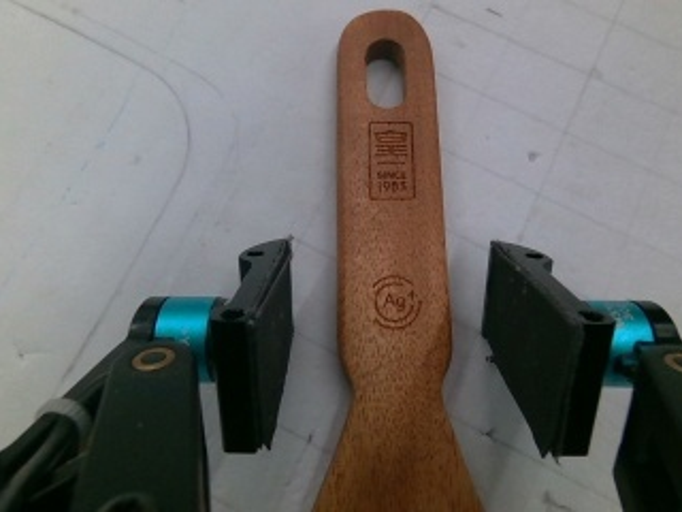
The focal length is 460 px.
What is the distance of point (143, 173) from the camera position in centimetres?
11.6

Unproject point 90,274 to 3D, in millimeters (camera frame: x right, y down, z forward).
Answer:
(-60, 4, 110)

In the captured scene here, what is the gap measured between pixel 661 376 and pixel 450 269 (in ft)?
0.173

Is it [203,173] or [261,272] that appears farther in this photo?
[203,173]

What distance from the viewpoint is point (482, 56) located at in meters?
0.124

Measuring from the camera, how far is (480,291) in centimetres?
10.9

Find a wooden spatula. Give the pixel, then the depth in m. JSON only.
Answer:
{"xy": [391, 278], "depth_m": 0.103}

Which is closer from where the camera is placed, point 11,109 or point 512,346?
point 512,346

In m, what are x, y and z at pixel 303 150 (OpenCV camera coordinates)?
(-0.009, -0.027, 0.117)

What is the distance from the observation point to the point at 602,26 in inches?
4.97

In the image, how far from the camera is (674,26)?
126mm

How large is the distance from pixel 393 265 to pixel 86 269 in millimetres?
73

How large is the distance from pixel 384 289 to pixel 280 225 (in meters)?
0.030

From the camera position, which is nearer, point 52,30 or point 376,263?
point 376,263

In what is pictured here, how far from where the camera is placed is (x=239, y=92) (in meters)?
0.122

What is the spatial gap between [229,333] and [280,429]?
0.142 ft

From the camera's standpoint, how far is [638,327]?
2.80 inches

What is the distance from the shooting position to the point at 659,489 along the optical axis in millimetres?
61
